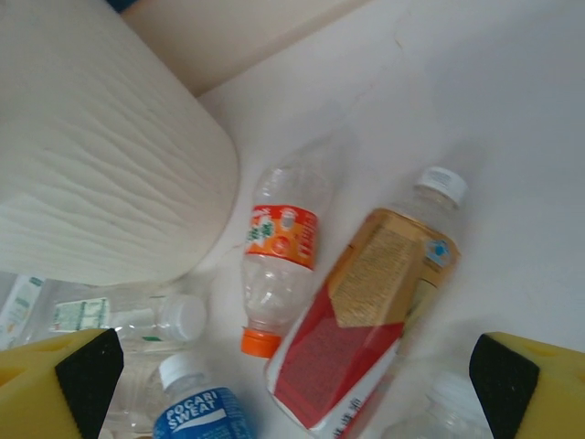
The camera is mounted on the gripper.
- If the blue Pocari Sweat bottle at column 196, row 416 is tapped gently on its right side as the camera sees it, so it shifts a bit, are the red-and-gold labelled bottle at column 366, row 330 and the blue Pocari Sweat bottle at column 196, row 416 closer together or further apart afterwards?
[a] further apart [b] closer together
- [a]
- If you scanned the image starting at its right edge, which would you reach last, the blue Pocari Sweat bottle at column 196, row 416 or the red-and-gold labelled bottle at column 366, row 330?
[a] the blue Pocari Sweat bottle [b] the red-and-gold labelled bottle
- [a]
